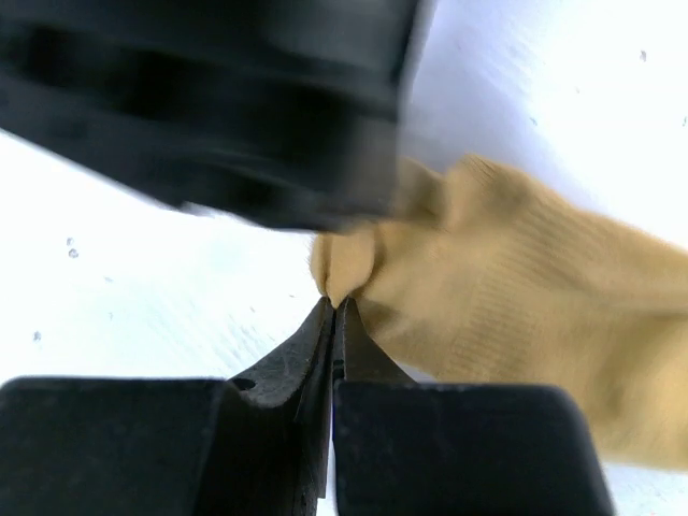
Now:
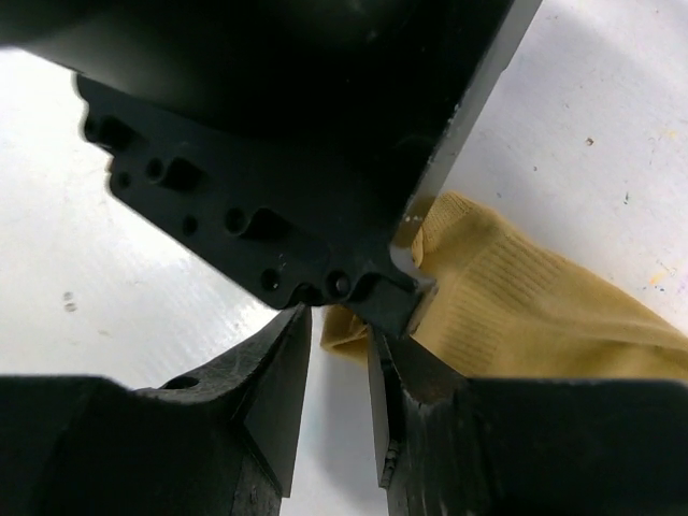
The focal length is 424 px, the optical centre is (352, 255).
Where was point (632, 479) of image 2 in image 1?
on the gripper
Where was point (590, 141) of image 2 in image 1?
[644, 55]
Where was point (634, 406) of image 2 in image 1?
on the gripper
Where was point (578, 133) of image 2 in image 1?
[628, 46]
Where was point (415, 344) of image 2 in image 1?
on the gripper
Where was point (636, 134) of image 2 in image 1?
out of view
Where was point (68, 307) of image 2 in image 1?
[70, 254]
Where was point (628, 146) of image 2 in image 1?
out of view
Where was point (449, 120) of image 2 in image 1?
moved
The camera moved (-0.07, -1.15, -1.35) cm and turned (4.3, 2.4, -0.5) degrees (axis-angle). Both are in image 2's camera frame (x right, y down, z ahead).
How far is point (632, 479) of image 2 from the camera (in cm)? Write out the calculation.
Same point in image 1: it moves with the camera, so can't triangulate
Depth by eye ≈ 2.9 cm
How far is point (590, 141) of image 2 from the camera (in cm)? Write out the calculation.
Same point in image 1: (644, 55)
Lens distortion: small
Corrected for the turn = (644, 55) rotated by (-4.3, -2.4, 0.5) degrees = (612, 100)
Parallax in y = 100 − 141 = -41 px
Pixels from centre = 100 − 255 = -155 px
Depth = (focal length × move down − pixels from centre × move ahead) ÷ parallax = (424 × (-1.15) − (-155) × (-1.35)) ÷ (-41) = (-487.6 − 209.25) ÷ (-41) = -696.85 ÷ (-41) = 17.0 cm
